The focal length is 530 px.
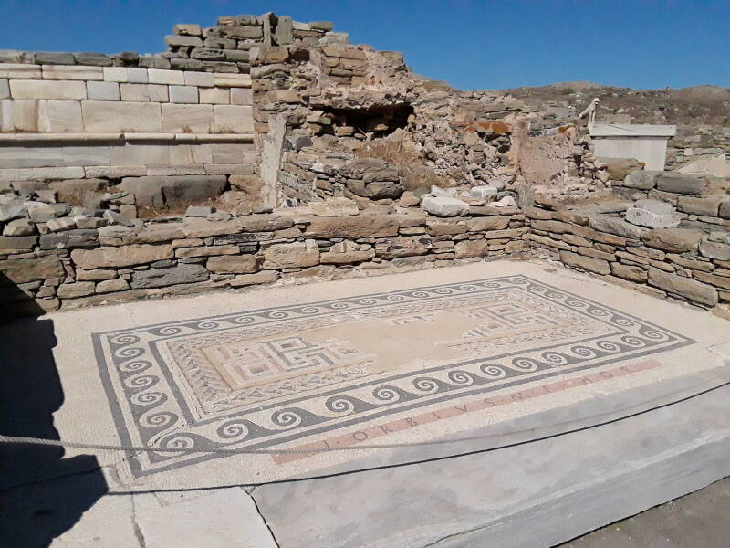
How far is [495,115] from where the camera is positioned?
8062 millimetres

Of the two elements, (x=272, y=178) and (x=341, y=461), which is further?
(x=272, y=178)

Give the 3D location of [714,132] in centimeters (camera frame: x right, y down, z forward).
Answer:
(1088, -439, 1638)

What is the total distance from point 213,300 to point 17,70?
6.80 metres

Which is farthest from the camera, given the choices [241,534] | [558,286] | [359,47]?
[359,47]

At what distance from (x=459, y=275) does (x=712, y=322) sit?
2.30 m

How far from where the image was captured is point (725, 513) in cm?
258

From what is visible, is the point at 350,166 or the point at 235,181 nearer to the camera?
the point at 350,166

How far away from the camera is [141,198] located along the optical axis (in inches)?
358

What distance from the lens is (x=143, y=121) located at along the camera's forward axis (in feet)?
31.1

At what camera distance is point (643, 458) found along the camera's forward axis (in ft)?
8.45

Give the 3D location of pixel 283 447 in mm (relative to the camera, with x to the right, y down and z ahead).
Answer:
(-407, 867, 2619)

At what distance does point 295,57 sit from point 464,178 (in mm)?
3840

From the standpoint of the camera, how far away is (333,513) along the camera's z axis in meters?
2.16

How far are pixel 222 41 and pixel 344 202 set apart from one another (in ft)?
20.0

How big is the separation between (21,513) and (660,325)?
14.5ft

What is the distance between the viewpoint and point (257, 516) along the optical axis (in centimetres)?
212

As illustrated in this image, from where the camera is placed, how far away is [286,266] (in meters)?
5.19

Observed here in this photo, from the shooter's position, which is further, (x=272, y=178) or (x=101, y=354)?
(x=272, y=178)

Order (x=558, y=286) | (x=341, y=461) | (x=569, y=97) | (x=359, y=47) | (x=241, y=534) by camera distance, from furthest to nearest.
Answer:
(x=569, y=97) → (x=359, y=47) → (x=558, y=286) → (x=341, y=461) → (x=241, y=534)

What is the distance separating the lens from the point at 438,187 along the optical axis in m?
6.91

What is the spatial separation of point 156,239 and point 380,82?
18.2 ft

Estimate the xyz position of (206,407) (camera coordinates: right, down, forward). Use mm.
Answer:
(-901, 760, 2988)
